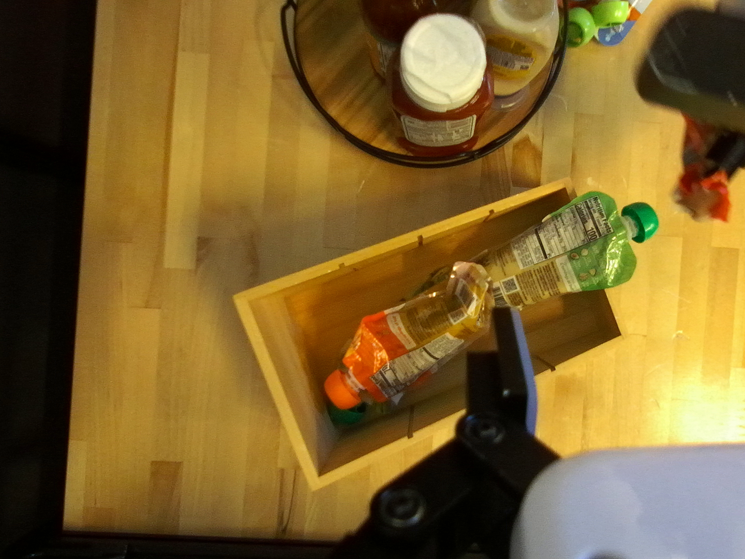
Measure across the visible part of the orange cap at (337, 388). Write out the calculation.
True size ≈ 3.1 cm
Endpoints: (328, 375), (351, 407)
Apparent size = √((351 − 328)² + (407 − 375)²) = 39 px
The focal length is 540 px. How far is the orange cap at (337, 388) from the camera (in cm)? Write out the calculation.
Distance = focal length × true size ÷ apparent size = 540 × 3.1 ÷ 39 = 42.9 cm
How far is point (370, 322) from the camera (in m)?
0.432
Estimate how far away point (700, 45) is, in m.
0.214
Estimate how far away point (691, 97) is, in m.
0.214
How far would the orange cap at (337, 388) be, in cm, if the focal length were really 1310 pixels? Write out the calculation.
Distance = focal length × true size ÷ apparent size = 1310 × 3.1 ÷ 39 = 104.1 cm
